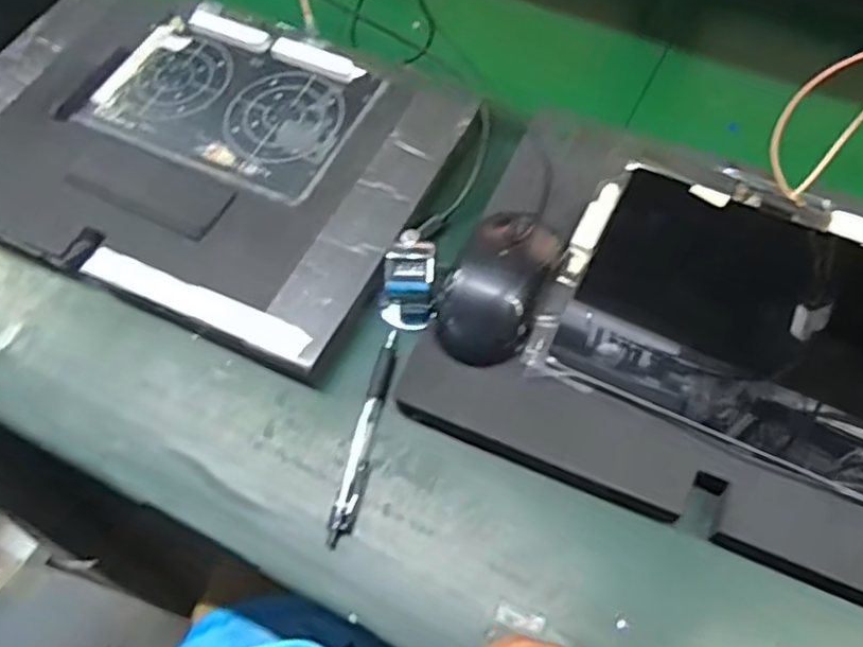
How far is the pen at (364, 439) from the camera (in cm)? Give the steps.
Opposite edges: (393, 329), (334, 549)
True span across the line of sight ≈ 14.5 cm
Span in the image = sqrt((393 - 334)^2 + (549 - 329)^2) = 228 px
Focal length ≈ 710 px
Distance = focal length * true span / span in the image = 710 * 14.5 / 228 = 45.2 cm
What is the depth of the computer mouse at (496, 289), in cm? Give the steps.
Opposite edges: (526, 213), (465, 365)
True span across the line of sight ≈ 10.6 cm
Span in the image = sqrt((526 - 465)^2 + (365 - 213)^2) = 164 px
Distance = focal length * true span / span in the image = 710 * 10.6 / 164 = 45.9 cm
